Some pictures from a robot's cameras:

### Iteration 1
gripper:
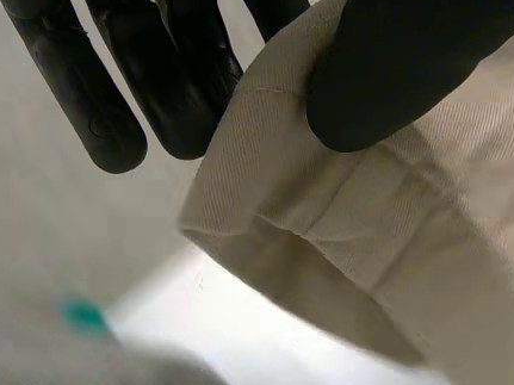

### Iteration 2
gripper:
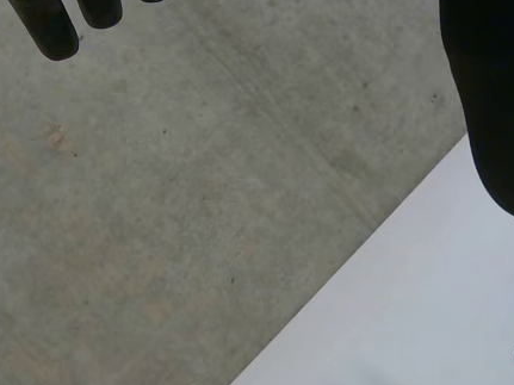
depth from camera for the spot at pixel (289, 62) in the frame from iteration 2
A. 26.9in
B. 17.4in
A. 26.9in
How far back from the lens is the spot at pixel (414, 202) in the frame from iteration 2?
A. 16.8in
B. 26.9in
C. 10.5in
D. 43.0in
B. 26.9in
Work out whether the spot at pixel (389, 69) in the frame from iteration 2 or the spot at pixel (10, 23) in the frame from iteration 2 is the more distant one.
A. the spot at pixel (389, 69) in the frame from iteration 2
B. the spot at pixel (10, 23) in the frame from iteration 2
A. the spot at pixel (389, 69) in the frame from iteration 2
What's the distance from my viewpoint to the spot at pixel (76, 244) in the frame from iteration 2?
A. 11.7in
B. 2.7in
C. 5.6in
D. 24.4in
D. 24.4in
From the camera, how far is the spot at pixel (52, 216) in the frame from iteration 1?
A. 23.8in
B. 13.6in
A. 23.8in
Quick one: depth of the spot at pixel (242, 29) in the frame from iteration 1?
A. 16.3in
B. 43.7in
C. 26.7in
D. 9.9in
C. 26.7in
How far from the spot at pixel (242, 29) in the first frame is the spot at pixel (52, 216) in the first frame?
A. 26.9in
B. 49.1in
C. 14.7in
C. 14.7in
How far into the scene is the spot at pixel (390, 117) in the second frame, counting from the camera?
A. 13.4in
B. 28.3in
B. 28.3in
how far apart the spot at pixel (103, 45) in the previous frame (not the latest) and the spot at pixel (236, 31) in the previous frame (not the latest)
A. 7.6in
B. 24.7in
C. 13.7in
A. 7.6in
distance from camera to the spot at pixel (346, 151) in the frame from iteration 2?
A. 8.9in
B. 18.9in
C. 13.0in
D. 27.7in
D. 27.7in
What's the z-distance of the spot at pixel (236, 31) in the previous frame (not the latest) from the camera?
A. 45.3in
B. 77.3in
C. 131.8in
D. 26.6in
D. 26.6in
